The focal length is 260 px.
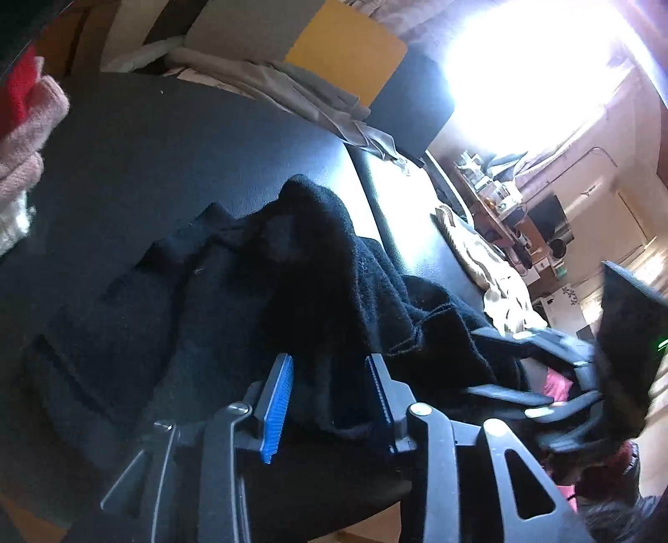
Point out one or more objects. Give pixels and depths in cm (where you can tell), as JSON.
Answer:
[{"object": "dark table", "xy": [166, 138], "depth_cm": 19.9}, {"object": "black knitted garment", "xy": [317, 259]}, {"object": "cream patterned cloth", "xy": [493, 267], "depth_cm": 53.2}]

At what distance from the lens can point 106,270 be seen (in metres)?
0.123

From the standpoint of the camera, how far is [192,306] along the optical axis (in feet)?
0.448

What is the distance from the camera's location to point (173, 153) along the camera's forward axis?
197 millimetres

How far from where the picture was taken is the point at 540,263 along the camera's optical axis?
1786 millimetres

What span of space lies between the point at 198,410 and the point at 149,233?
0.130 meters

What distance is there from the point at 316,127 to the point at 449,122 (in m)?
1.195

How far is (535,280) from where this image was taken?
2053 mm

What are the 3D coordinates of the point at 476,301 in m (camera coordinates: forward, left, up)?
(0.422, -0.278, -0.019)

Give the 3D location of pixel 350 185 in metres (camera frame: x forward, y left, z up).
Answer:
(0.354, -0.034, 0.155)

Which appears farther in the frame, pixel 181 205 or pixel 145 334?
pixel 181 205

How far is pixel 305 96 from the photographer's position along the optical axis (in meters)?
0.618

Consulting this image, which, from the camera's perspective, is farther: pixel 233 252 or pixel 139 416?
pixel 233 252

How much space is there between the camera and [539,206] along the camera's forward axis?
175.6cm

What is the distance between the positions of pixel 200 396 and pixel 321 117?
754 millimetres

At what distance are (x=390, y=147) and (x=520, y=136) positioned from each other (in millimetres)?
1186

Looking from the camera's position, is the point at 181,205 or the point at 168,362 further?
the point at 181,205

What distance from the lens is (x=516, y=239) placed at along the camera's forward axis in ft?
5.021
